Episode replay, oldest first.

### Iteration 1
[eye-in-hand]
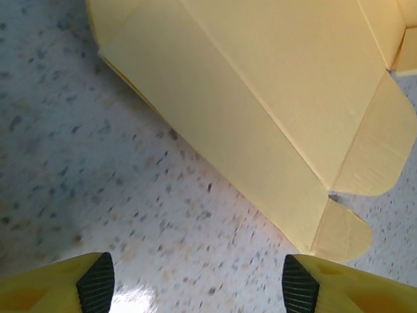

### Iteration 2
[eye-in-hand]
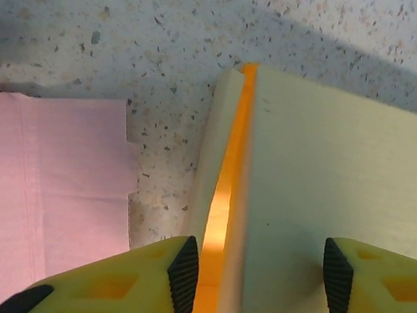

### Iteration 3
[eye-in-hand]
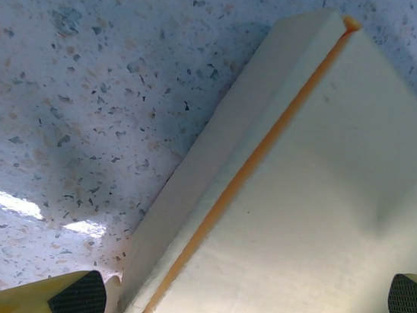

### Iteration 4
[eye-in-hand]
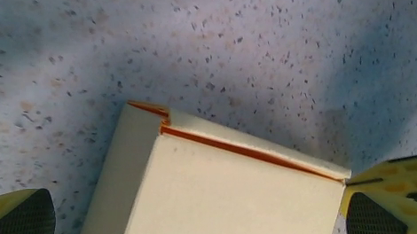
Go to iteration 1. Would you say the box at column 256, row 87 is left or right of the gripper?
right
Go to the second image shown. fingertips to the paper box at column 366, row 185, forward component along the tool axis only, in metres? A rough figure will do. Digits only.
0.03
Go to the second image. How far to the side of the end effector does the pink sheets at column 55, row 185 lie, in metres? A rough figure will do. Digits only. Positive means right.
-0.09
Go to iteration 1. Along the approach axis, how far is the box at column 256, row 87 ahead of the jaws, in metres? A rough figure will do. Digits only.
0.07
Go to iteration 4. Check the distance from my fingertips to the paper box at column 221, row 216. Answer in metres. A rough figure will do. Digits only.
0.04
